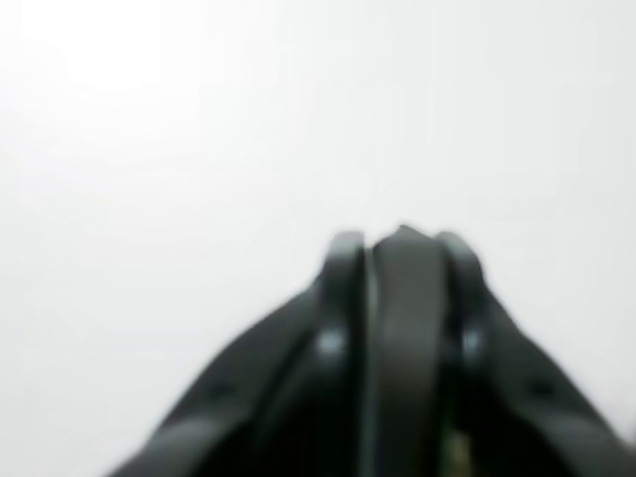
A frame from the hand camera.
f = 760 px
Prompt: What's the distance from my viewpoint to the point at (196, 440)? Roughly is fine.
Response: 3 inches

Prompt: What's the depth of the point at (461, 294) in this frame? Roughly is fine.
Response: 4 inches

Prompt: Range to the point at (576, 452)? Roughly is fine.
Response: 3 inches

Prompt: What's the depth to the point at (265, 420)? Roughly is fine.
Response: 3 inches

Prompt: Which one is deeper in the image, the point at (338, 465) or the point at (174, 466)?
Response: the point at (338, 465)

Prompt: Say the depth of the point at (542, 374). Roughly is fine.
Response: 3 inches

